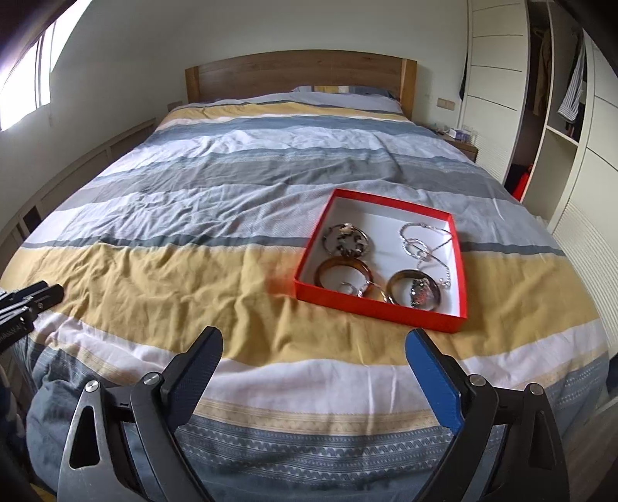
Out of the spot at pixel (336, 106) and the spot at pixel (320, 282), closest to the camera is the spot at pixel (320, 282).
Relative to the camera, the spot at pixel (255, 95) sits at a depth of 1497 millimeters.
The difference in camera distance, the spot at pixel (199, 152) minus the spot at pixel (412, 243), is 351 millimeters.
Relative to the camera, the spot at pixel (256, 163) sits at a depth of 583 millimeters.
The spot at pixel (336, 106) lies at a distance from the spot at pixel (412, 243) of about 1359 millimeters.
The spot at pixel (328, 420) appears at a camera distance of 170 millimeters.
